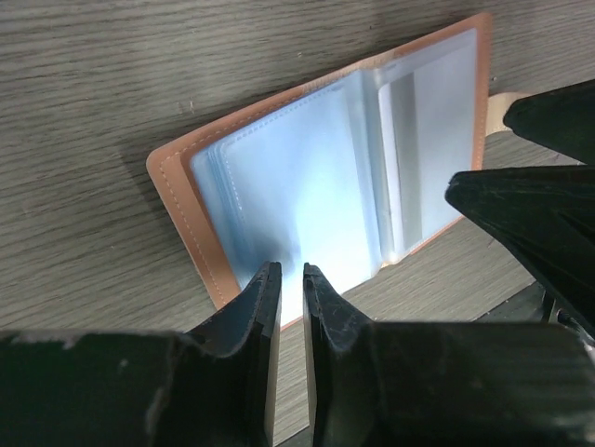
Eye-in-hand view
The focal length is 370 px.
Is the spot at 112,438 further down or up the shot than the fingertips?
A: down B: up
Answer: A
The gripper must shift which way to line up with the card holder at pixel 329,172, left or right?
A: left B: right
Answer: B
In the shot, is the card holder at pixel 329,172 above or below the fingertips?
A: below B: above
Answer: B
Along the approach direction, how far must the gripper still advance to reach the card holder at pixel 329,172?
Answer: 1.1 inches
